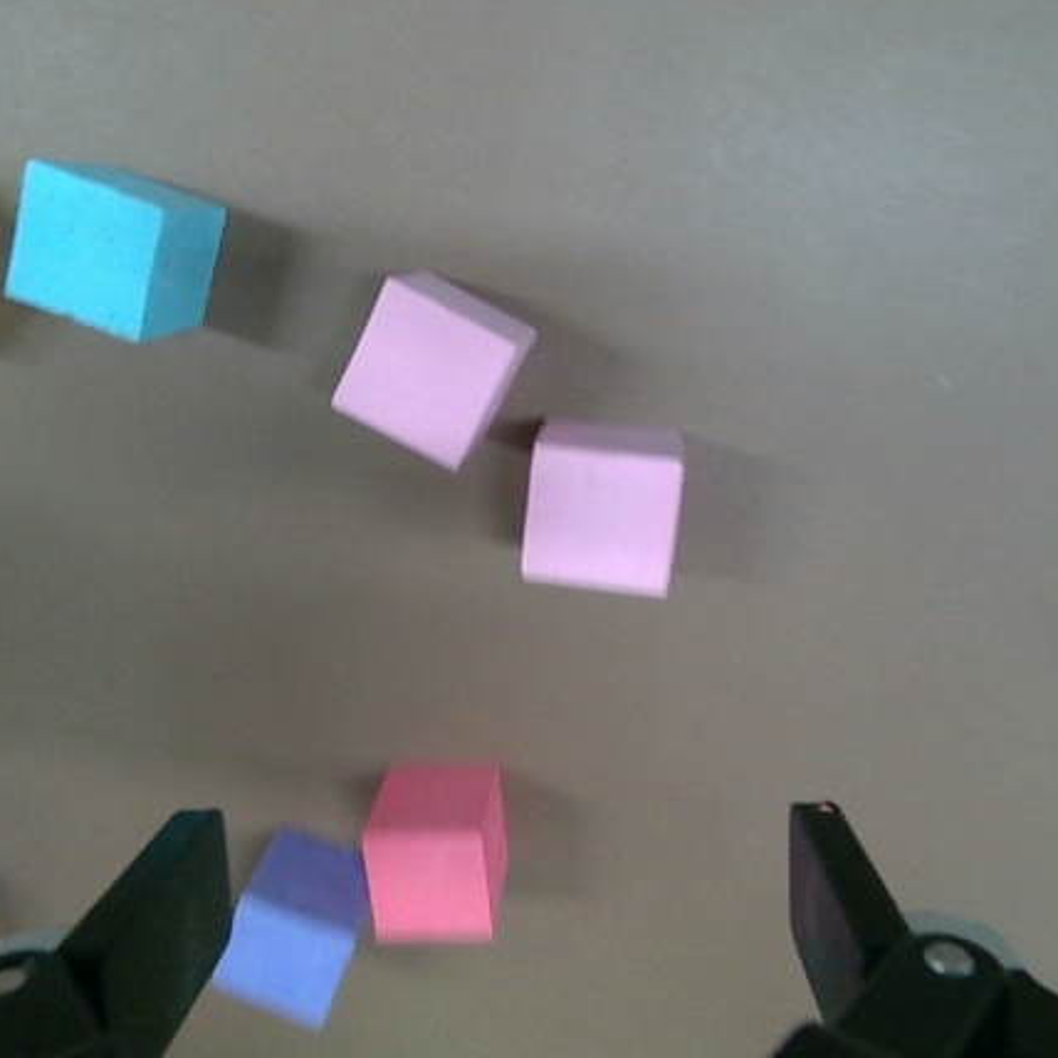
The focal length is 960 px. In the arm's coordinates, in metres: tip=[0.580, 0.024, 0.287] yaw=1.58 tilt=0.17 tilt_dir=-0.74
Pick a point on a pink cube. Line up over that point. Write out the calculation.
Pink cube: at (604, 500)
Going straight down, the gripper lands at: (611, 472)
Gap right in the picture ≈ -0.003 m
Gap up in the picture ≈ -0.012 m
Picture right, in the arm's axes = (cos(yaw), sin(yaw)) = (cos(1.58), sin(1.58)) = (-0.009, 1.000)
Picture up, in the arm's axes = (-sin(yaw), cos(yaw)) = (-1.000, -0.009)
Move = gap right × picture right + gap up × picture up = -0.003 × (-0.009, 1.000) + (-0.012) × (-1.000, -0.009) = (0.012, -0.003) m
Goal = tip + move = (0.580, 0.024) + (0.012, -0.003) = (0.592, 0.021) m
Length of the move = √(0.012² + (-0.003)²) = 0.012 m
Lined up to begin with (within 0.02 m)? 0.012 < 0.02, so yes
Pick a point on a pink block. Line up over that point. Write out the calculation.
Pink block: at (433, 364)
Going straight down, the gripper lands at: (611, 472)
Gap right in the picture ≈ -0.072 m
Gap up in the picture ≈ 0.046 m
Picture right, in the arm's axes = (cos(yaw), sin(yaw)) = (cos(1.58), sin(1.58)) = (-0.009, 1.000)
Picture up, in the arm's axes = (-sin(yaw), cos(yaw)) = (-1.000, -0.009)
Move = gap right × picture right + gap up × picture up = -0.072 × (-0.009, 1.000) + 0.046 × (-1.000, -0.009) = (-0.045, -0.072) m
Goal = tip + move = (0.580, 0.024) + (-0.045, -0.072) = (0.535, -0.048) m
Length of the move = √((-0.045)² + (-0.072)²) = 0.085 m
Lined up to begin with (within 0.02 m)? 0.085 ≥ 0.02, so no
